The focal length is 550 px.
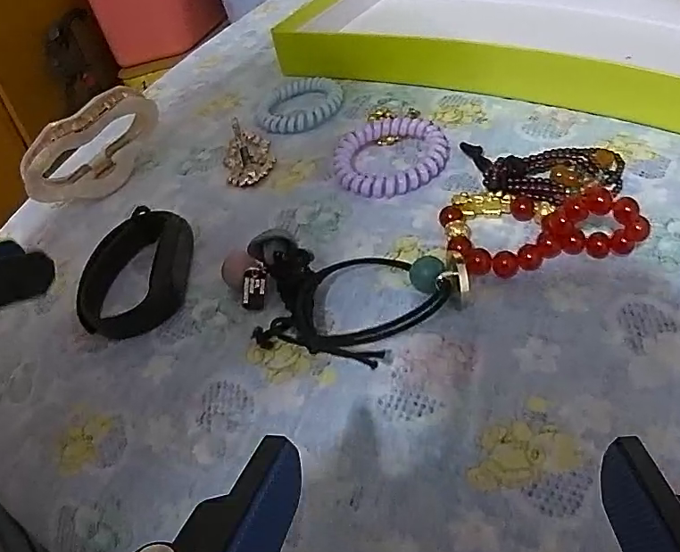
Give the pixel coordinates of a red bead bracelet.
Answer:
[545,232]

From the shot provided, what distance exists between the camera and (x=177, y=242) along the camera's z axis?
23.1 cm

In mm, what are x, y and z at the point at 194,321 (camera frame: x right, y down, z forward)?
(-60, 18, 219)

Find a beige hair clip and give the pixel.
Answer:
(90, 147)

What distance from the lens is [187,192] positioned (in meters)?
0.28

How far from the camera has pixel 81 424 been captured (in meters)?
0.20

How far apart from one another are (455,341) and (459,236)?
0.05 meters

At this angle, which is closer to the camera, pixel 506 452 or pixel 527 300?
pixel 506 452

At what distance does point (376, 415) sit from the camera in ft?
0.56

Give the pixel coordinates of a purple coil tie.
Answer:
(391, 158)

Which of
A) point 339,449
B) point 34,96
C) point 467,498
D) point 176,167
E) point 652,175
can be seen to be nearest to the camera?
point 467,498

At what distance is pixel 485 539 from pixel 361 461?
45 mm

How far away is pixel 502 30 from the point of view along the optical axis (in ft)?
1.09

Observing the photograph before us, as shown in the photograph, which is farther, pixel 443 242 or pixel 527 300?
pixel 443 242

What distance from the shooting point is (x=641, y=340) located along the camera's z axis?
163mm

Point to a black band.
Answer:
(135,276)

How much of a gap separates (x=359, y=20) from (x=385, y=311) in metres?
0.29

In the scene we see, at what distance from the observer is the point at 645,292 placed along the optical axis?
174 mm

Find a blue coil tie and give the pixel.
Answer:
(300,104)

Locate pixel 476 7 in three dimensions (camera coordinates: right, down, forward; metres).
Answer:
(0.094, -0.203, 0.367)

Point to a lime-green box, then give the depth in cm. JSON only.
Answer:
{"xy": [505, 71], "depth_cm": 26.2}

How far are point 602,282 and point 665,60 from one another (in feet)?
0.64

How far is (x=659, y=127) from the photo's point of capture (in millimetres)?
233
